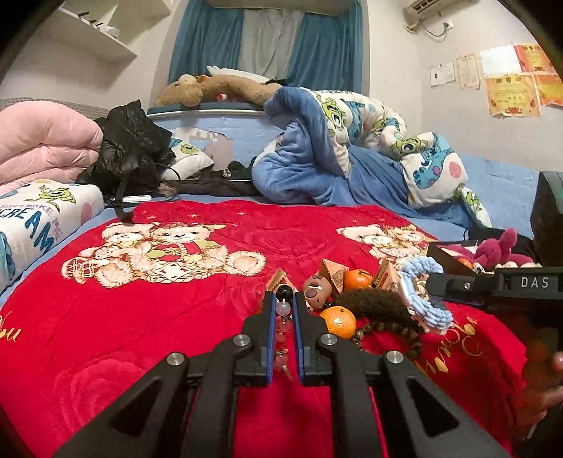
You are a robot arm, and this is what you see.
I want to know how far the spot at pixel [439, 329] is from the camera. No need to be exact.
12 centimetres
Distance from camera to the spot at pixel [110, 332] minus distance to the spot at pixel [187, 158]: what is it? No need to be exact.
-90 centimetres
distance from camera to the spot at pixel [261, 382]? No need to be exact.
6 centimetres
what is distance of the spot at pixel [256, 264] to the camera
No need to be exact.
33 centimetres
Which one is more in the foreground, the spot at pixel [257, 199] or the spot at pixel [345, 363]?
the spot at pixel [345, 363]
